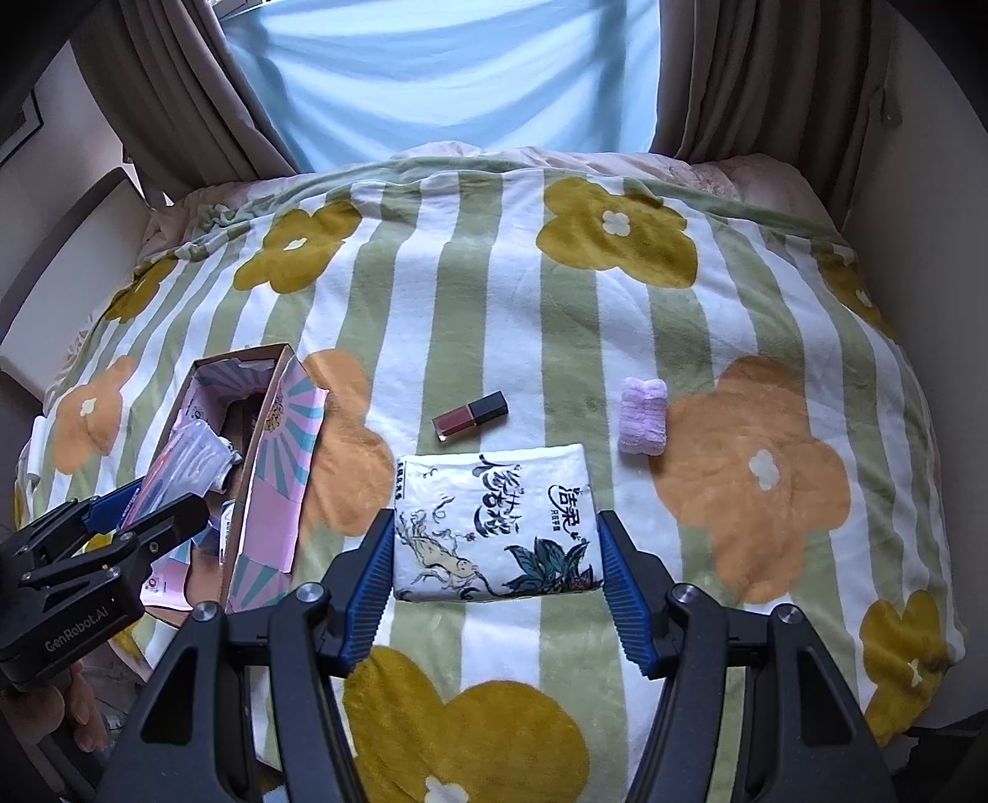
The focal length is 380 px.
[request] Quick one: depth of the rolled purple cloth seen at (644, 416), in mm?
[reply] I'd say 368 millimetres.
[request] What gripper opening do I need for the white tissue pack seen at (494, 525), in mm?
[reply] Something like 58 millimetres.
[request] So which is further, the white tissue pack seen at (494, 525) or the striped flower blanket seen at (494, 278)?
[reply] It would be the striped flower blanket.
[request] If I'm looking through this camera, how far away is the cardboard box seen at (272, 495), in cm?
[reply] It's roughly 33.0 centimetres from the lens.
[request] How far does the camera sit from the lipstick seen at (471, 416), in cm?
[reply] 40.8 centimetres from the camera.
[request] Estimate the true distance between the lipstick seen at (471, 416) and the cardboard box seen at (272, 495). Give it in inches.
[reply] ~9.0 inches
